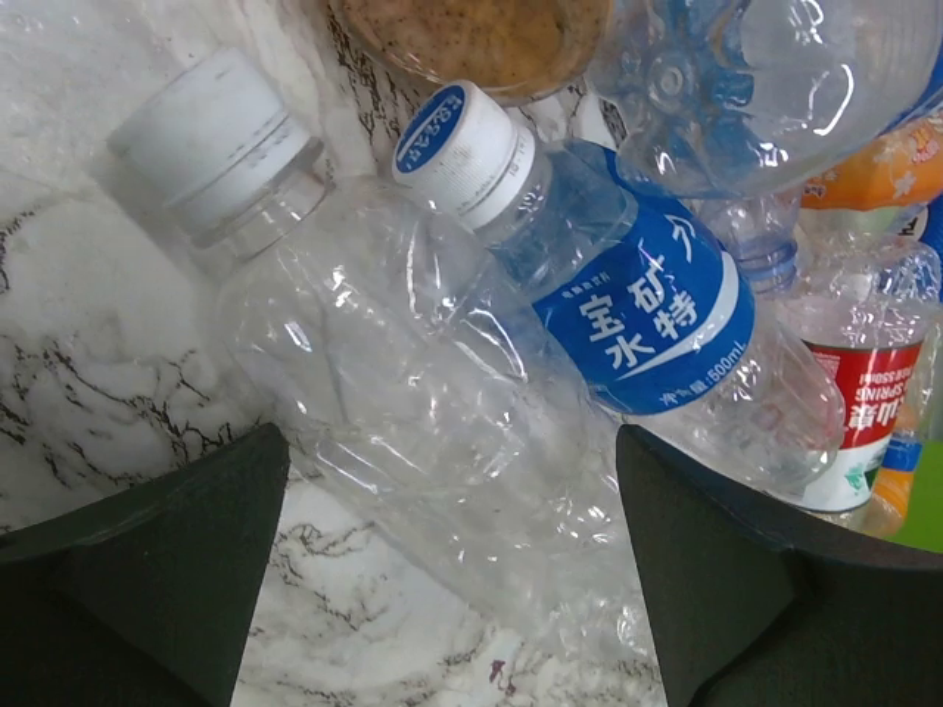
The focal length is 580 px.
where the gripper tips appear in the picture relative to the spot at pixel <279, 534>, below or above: above
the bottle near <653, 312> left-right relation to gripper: right
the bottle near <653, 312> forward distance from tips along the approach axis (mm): 26
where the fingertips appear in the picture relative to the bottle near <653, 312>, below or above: below
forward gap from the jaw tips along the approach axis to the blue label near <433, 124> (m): 0.04
